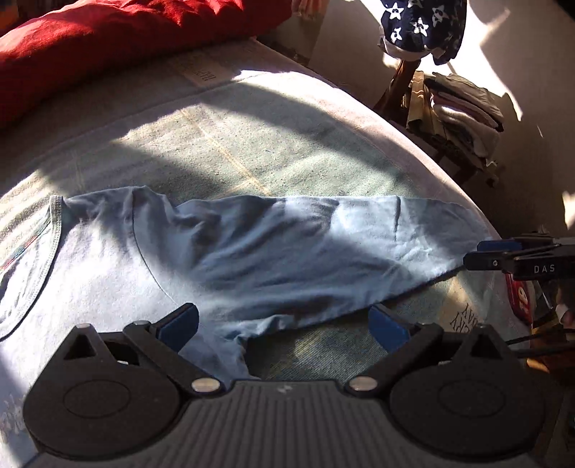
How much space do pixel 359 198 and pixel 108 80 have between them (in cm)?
44.8

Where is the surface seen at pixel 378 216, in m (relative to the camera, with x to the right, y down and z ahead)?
(0.103, -0.029, 0.282)

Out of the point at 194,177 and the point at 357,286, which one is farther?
the point at 194,177

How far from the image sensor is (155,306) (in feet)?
0.583

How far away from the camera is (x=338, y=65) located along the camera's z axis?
1320 mm

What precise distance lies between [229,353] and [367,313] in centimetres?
12.3

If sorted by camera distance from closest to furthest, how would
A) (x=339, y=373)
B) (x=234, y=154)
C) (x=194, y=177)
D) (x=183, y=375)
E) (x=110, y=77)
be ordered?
(x=183, y=375) → (x=339, y=373) → (x=194, y=177) → (x=234, y=154) → (x=110, y=77)

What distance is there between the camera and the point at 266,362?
0.181 meters

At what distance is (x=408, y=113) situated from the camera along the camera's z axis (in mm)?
712

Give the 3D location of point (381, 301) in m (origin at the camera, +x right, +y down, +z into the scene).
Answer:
(0.088, 0.053, 0.227)

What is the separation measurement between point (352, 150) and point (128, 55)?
1.360 feet

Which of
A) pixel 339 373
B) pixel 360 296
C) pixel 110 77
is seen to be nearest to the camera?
pixel 339 373

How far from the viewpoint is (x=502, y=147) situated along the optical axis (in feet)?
2.915

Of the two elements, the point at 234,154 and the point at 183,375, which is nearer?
the point at 183,375

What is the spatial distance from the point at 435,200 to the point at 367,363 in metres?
0.245

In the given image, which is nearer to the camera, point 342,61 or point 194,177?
point 194,177

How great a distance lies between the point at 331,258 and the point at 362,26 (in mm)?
1479

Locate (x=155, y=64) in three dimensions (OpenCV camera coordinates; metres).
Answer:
(-0.236, -0.325, 0.367)

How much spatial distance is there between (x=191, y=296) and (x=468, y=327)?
29.0cm

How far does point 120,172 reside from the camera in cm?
23.6

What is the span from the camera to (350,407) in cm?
5.0

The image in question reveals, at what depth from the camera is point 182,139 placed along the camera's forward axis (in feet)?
0.932

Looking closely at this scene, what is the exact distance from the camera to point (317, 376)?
18.5 centimetres
